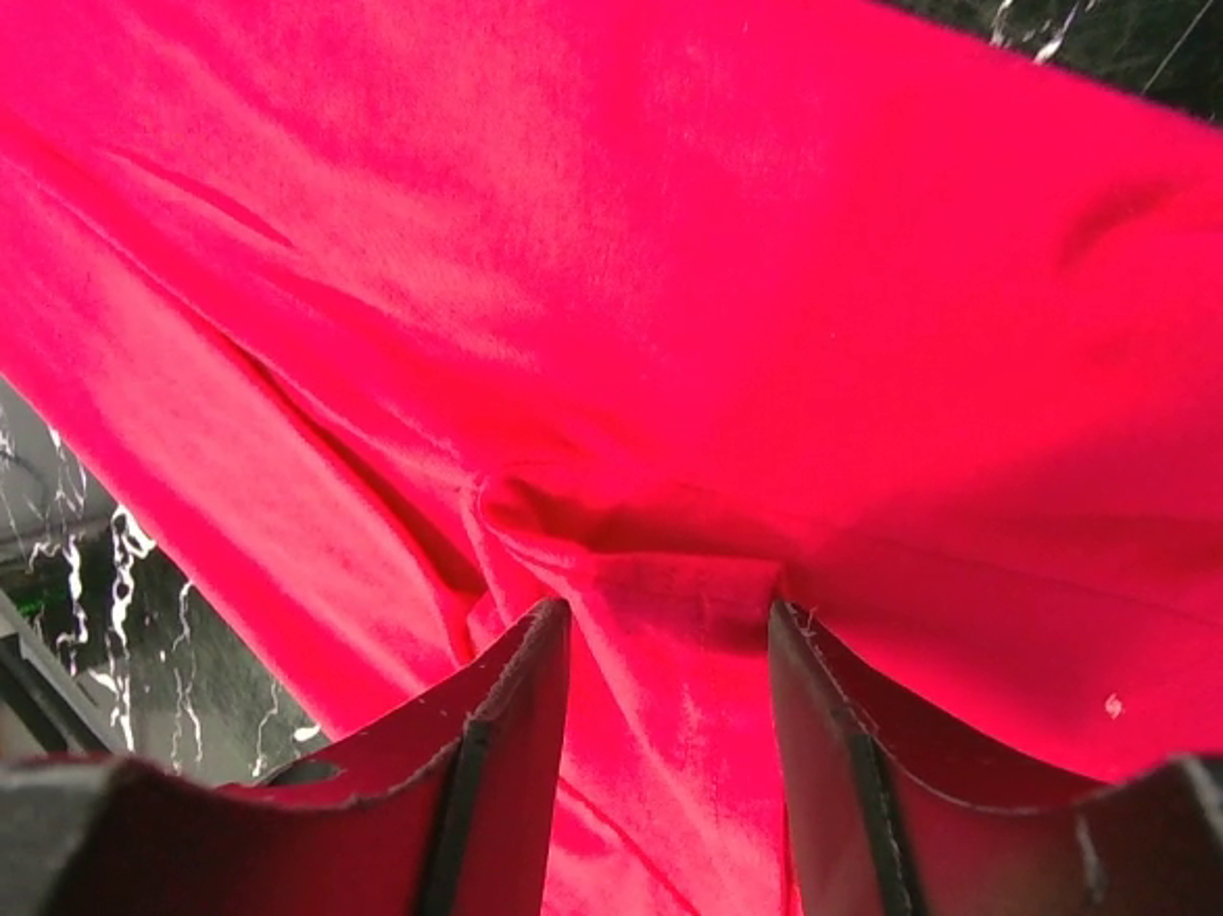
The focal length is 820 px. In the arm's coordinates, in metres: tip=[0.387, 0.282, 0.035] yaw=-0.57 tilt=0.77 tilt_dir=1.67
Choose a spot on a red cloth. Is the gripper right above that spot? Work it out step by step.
Red cloth: pixel (443, 311)
Going straight down, the gripper lands at: (696, 595)
Error right in the picture ~ -0.068 m
Error up in the picture ~ 0.052 m
Picture right, in the arm's axes = (cos(yaw), sin(yaw)) = (cos(-0.57), sin(-0.57)) = (0.842, -0.540)
Picture up, in the arm's axes = (-sin(yaw), cos(yaw)) = (0.540, 0.842)
Move = error right * picture right + error up * picture up = -0.068 * (0.842, -0.540) + 0.052 * (0.540, 0.842) = (-0.029, 0.081) m
New position = tip + move = (0.387, 0.282) + (-0.029, 0.081) = (0.358, 0.363) m
Length of the move = sqrt((-0.029)**2 + 0.081**2) = 0.086 m
Lined up (within 0.02 m)? 0.086 >= 0.02, so no
